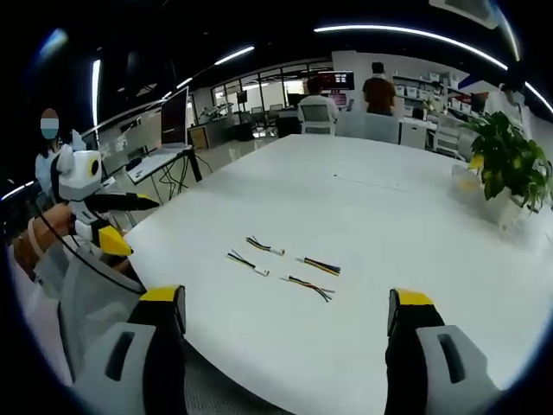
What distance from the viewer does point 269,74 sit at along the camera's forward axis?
4836 millimetres

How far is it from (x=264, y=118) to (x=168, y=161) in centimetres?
531.6

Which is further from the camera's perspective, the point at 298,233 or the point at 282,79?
the point at 282,79

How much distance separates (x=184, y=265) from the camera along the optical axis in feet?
1.068

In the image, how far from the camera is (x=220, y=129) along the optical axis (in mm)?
4763

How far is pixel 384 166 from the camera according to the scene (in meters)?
0.619

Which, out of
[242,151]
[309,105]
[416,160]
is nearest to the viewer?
[416,160]

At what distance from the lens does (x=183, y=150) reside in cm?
58.5

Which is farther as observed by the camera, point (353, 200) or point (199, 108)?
point (199, 108)

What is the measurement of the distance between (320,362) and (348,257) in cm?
18.9

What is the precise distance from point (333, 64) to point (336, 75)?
2592 millimetres

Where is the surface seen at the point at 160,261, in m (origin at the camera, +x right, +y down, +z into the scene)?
(-0.279, 0.115, 0.338)

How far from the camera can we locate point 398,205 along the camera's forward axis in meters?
0.408

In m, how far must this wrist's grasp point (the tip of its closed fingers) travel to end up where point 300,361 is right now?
0.141

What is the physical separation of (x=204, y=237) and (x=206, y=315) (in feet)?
0.659

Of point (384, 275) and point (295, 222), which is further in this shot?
point (295, 222)

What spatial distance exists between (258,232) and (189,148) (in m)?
0.470

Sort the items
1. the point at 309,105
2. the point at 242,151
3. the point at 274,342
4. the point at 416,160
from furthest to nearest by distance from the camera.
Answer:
the point at 242,151
the point at 309,105
the point at 416,160
the point at 274,342

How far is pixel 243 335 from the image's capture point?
209 millimetres

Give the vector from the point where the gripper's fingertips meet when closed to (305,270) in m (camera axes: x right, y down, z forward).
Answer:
(0.027, 0.044, 0.168)

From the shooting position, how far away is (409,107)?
362.7cm

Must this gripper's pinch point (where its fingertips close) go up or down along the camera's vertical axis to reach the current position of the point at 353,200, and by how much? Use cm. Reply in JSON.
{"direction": "up", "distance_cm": 8.4}

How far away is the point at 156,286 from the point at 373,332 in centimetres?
38.8

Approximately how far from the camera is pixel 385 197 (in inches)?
17.47

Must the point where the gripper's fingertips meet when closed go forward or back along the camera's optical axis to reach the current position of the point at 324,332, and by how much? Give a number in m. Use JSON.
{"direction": "forward", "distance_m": 0.074}

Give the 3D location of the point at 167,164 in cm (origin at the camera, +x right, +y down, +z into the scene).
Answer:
(-41.9, -16.8, 55.3)

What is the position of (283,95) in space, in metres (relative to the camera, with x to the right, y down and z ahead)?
(0.039, -3.719, 5.045)
